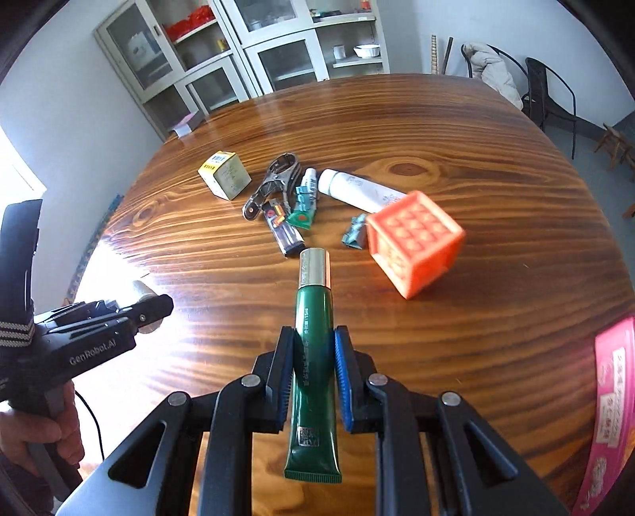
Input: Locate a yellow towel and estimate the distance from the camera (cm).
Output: Can't see any yellow towel
Input: depth from camera for the green tube at pixel <313, 368>
Give it in cm.
Output: 10.3 centimeters
